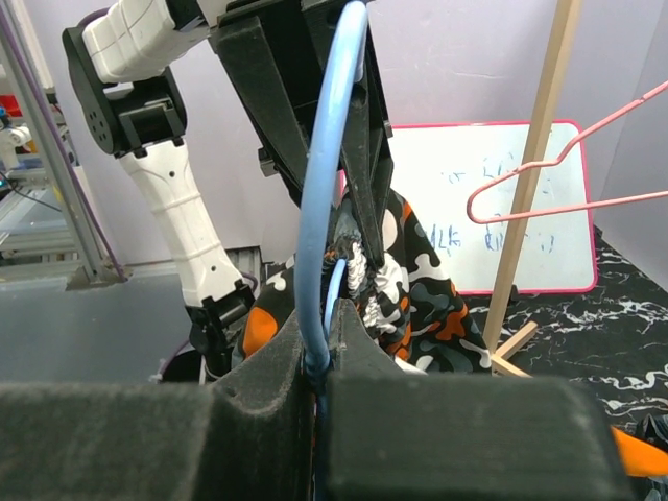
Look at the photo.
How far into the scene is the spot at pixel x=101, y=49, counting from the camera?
About 43.4 centimeters.
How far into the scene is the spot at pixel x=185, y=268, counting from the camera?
About 54.3 centimeters.
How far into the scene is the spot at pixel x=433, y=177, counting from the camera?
About 77.3 centimeters.
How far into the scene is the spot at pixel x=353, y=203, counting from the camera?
About 20.9 centimeters.
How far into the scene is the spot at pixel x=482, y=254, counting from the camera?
About 74.4 centimeters.
